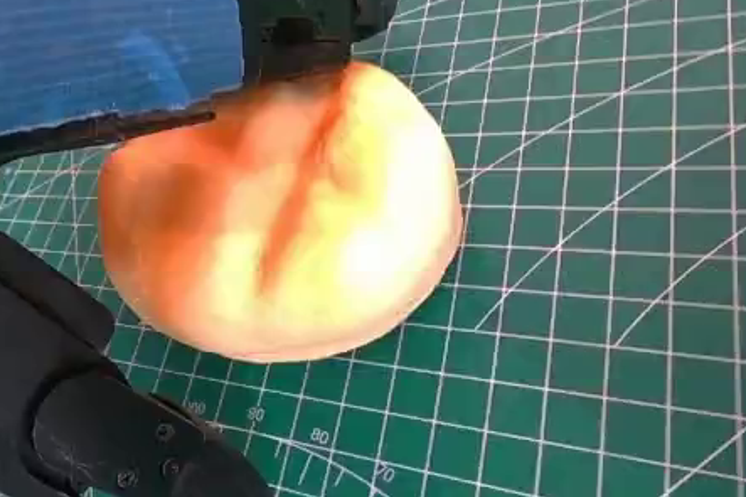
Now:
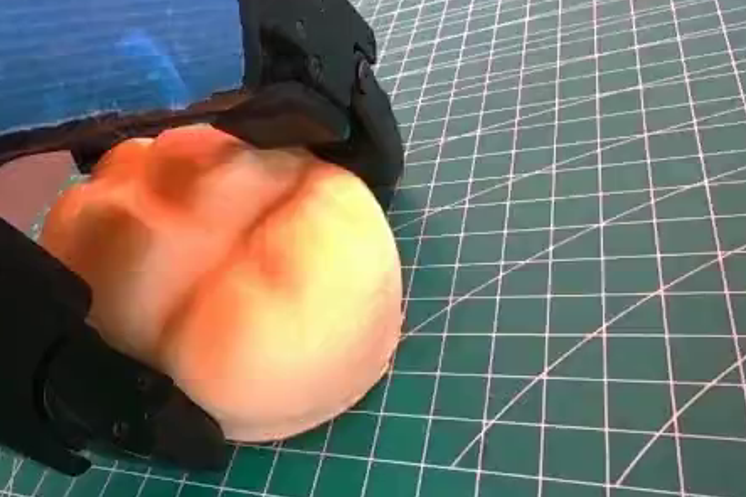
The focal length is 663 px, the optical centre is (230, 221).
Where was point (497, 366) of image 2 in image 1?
[516, 238]
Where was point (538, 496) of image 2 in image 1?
[548, 355]
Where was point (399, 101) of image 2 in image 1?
out of view
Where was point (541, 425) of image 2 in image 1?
[554, 293]
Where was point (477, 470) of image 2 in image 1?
[496, 333]
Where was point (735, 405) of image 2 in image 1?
[723, 276]
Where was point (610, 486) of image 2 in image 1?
[609, 347]
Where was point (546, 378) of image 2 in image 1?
[560, 250]
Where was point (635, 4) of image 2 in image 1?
out of view
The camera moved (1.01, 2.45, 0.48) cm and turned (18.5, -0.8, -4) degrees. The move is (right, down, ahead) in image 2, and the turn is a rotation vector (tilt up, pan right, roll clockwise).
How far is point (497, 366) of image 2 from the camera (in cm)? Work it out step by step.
In image 1: (516, 238)
Lens distortion: small
Corrected for the turn = (516, 238) rotated by (-18.5, 0.8, 4) degrees = (537, 485)
Shift in y = 485 - 366 = 119 px
Pixels from centre = 485 - 221 = 264 px
Depth = (focal length * move down - pixels from centre * move ahead) / shift = (663 * 2.45 - 264 * 0.48) / 119 = (1624.35 - 126.72) / 119 = 1497.63 / 119 = 12.6 cm
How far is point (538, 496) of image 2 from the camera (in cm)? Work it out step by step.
In image 1: (548, 355)
Lens distortion: small
Corrected for the turn = (548, 355) rotated by (-18.5, 0.8, 4) degrees = (585, 632)
Shift in y = 632 - 496 = 136 px
Pixels from centre = 632 - 221 = 411 px
Depth = (focal length * move down - pixels from centre * move ahead) / shift = (663 * 2.45 - 411 * 0.48) / 136 = (1624.35 - 197.28) / 136 = 1427.07 / 136 = 10.5 cm
